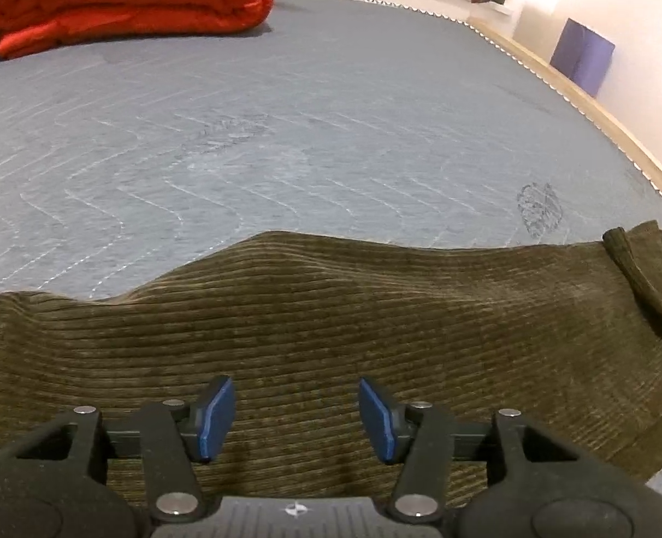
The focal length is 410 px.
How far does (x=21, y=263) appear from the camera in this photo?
28.1cm

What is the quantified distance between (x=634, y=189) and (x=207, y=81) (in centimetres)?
84.9

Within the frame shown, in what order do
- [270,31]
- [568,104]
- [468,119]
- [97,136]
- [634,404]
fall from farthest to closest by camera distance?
[568,104], [270,31], [468,119], [97,136], [634,404]

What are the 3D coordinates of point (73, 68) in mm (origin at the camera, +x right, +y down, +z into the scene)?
(-440, -363, 548)

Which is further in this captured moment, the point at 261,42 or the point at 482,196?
the point at 261,42

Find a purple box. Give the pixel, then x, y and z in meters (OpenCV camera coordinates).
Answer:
(584, 52), at (0.886, -0.751, 1.062)

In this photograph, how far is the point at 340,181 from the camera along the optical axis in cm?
44.2

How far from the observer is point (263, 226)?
14.54 inches

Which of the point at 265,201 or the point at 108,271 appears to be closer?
the point at 108,271

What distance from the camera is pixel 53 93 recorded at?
0.482 metres

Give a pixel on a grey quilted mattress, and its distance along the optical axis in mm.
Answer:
[255, 140], 466 mm

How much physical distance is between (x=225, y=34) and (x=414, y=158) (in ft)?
1.707

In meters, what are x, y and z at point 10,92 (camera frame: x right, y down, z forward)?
(-0.520, -0.305, 0.473)

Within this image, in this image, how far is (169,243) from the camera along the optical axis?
1.088 ft

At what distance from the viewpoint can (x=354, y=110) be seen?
569 millimetres

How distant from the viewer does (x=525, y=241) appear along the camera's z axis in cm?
44.4

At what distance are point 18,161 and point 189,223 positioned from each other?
0.254 m

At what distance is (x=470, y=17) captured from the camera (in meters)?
1.303

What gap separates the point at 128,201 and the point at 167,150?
0.094 meters
